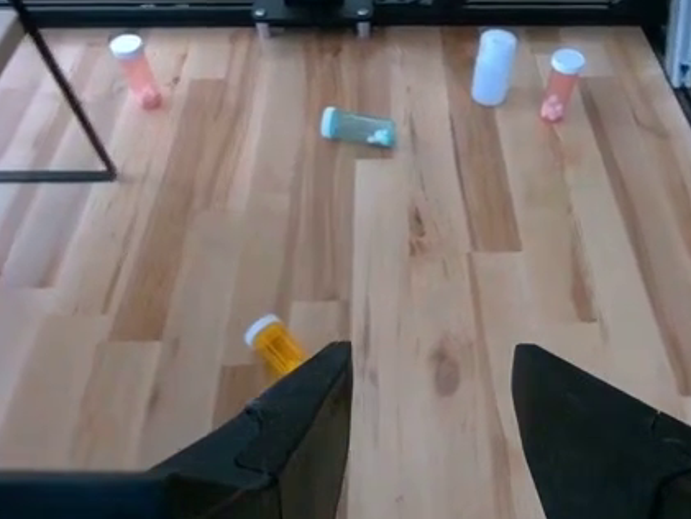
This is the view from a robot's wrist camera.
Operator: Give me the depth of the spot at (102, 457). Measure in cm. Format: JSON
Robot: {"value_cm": 33.2}
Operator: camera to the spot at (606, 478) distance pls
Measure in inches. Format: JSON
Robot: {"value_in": 2.6}
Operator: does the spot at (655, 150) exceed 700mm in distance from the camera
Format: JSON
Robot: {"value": false}
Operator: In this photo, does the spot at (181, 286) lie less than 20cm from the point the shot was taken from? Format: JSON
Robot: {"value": false}
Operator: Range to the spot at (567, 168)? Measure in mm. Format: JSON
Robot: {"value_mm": 444}
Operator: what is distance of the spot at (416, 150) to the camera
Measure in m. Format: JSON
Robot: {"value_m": 0.468}
